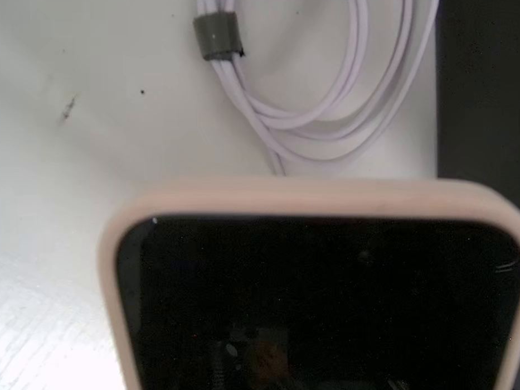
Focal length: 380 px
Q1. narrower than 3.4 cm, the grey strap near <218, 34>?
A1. yes

